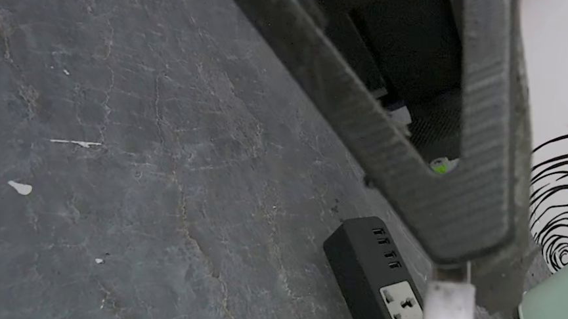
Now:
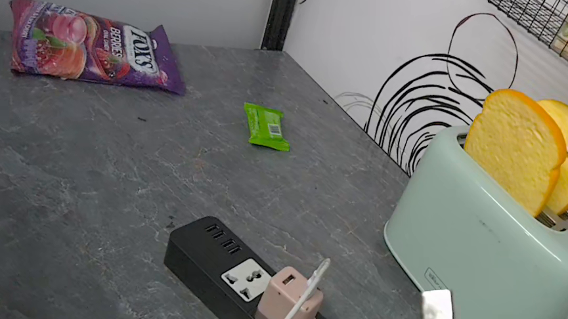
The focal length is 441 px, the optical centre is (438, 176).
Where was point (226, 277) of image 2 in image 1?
[384, 293]
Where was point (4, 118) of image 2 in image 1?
[228, 44]
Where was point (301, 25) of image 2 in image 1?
hidden
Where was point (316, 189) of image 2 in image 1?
hidden
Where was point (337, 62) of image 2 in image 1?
hidden
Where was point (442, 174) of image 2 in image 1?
out of view
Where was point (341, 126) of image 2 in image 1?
hidden
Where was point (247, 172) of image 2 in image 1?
hidden
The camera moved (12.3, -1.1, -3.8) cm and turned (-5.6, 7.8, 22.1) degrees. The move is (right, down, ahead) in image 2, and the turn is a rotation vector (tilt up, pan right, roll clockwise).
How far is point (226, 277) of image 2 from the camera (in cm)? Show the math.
Same point in image 1: (384, 293)
Lens distortion: small, but non-square pixels can throw off triangulation
Estimated depth ≈ 38.0 cm
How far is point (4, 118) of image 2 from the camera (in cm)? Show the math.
Same point in image 1: (228, 44)
Lens distortion: small, but non-square pixels can throw off triangulation
Estimated depth ≈ 43.4 cm
